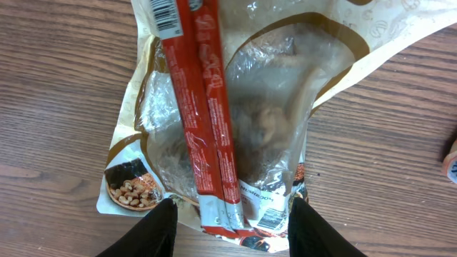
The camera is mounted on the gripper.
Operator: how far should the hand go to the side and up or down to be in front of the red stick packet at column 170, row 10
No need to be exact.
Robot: 1 in to the left and 3 in up
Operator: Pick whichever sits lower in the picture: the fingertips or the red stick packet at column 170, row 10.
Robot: the fingertips
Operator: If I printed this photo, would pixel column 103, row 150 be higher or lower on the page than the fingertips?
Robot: higher
